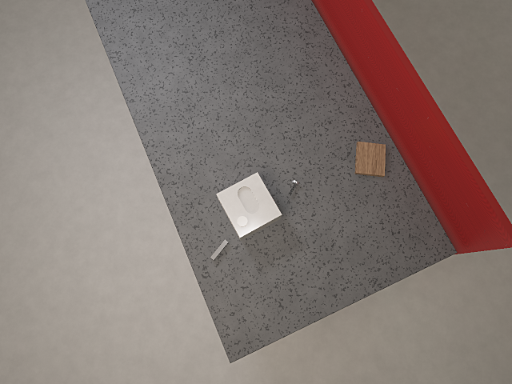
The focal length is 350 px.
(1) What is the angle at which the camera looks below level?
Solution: 76 degrees
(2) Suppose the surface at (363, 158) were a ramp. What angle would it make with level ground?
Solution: 0 degrees
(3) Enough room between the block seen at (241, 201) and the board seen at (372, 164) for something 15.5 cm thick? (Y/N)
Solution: Y
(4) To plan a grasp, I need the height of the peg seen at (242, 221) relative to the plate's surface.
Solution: 0.7 cm
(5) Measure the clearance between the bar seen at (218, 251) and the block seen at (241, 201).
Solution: 3.3 cm
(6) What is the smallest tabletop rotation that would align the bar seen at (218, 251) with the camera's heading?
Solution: 36 degrees
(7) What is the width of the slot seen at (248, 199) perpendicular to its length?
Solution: 4.0 cm
